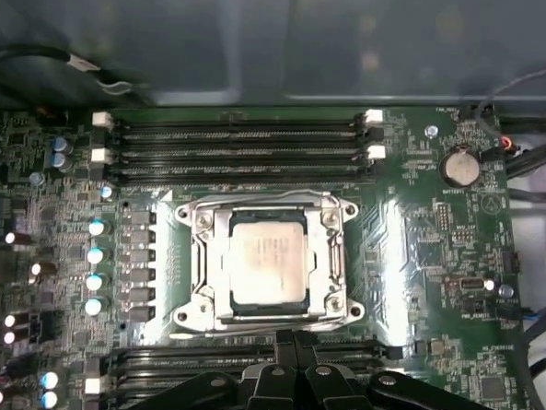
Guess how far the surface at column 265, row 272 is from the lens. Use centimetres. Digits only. 19.5
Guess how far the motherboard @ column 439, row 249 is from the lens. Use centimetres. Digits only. 20.9
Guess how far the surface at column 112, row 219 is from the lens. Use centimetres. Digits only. 20.2
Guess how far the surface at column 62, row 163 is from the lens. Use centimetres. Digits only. 19.8
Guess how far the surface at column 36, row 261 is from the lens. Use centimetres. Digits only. 19.7
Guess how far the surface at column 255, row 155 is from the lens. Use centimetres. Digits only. 20.9
